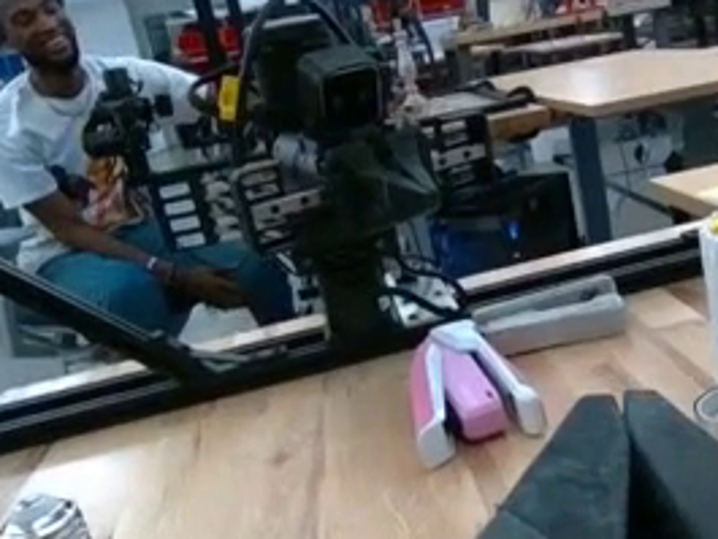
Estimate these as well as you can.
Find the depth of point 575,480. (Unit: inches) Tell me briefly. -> Somewhere near 3.0 in.
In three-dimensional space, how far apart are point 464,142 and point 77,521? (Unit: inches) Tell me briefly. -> Looks like 15.6 in.
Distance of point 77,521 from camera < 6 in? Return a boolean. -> False
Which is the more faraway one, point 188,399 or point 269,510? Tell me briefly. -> Farther: point 188,399
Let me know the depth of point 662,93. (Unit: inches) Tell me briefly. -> Approximately 80.4 in.
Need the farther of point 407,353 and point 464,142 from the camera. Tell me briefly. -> Point 407,353 sits farther back.
